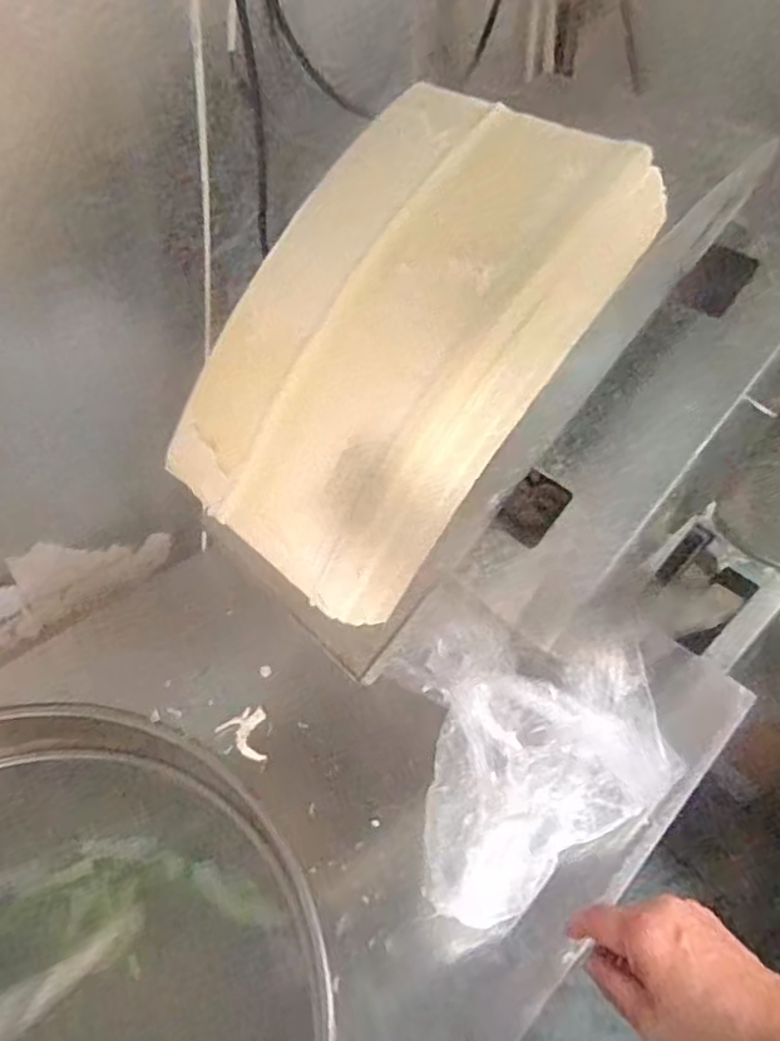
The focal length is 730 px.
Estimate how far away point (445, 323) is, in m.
0.425
